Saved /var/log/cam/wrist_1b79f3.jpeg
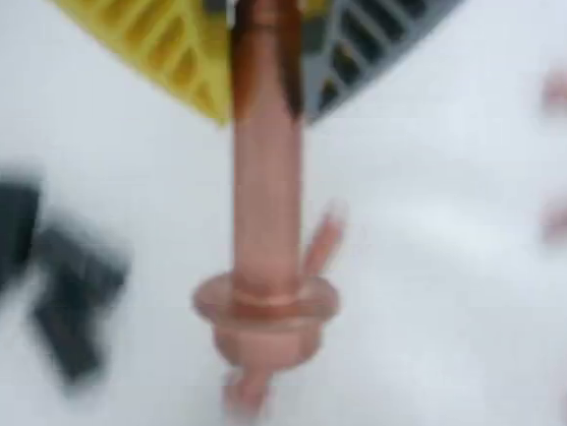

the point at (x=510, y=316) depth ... 32.3 centimeters
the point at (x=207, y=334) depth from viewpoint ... 31.8 centimeters
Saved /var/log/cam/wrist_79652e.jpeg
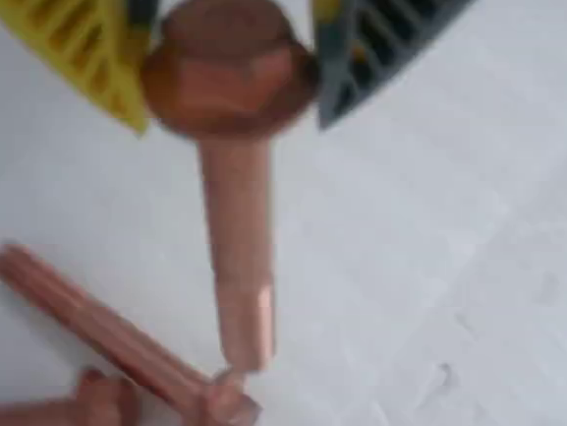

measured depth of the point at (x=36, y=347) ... 24.6 centimeters
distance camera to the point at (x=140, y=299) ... 24.0 centimeters
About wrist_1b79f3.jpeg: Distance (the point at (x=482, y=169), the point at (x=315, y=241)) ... 13.6 centimeters
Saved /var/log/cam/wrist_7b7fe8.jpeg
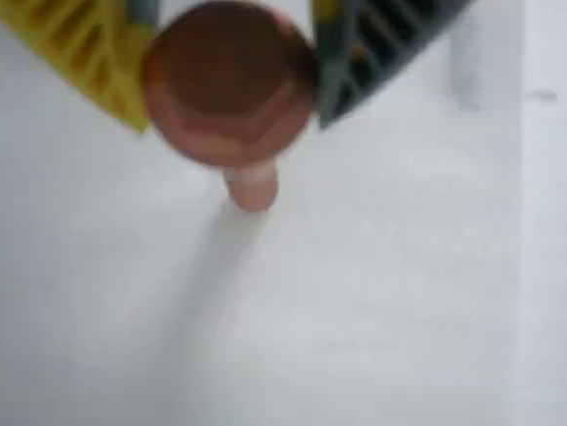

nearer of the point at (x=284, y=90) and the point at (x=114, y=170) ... the point at (x=284, y=90)
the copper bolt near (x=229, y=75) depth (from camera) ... 8.1 centimeters
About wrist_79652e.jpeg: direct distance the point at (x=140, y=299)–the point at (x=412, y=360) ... 15.8 centimeters
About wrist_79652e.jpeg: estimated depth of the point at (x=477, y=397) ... 27.2 centimeters
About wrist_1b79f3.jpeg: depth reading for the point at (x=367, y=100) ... 34.6 centimeters
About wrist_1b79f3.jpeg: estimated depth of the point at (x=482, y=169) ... 33.8 centimeters
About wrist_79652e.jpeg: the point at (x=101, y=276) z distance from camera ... 23.5 centimeters
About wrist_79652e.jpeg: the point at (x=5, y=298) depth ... 23.7 centimeters
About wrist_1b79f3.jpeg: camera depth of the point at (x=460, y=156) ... 34.0 centimeters
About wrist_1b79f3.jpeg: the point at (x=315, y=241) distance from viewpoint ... 33.0 centimeters
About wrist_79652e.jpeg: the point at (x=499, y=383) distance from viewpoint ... 27.0 centimeters
